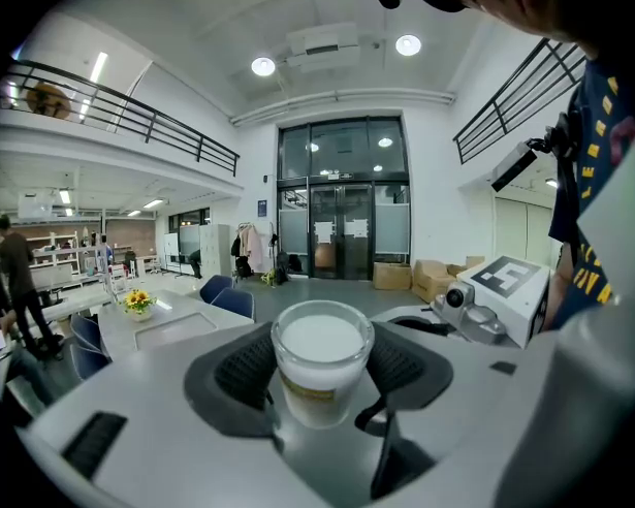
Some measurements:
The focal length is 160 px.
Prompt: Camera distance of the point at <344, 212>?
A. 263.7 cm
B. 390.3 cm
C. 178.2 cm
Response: B

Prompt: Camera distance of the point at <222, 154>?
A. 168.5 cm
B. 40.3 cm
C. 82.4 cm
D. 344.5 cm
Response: D

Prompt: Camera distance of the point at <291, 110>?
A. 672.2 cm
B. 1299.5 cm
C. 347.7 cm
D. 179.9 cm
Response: C

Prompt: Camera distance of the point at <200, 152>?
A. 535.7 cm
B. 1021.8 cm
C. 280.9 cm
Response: C

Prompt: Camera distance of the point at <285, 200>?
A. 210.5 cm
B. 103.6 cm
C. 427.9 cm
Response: C

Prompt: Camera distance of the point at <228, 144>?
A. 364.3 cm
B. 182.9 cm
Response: A

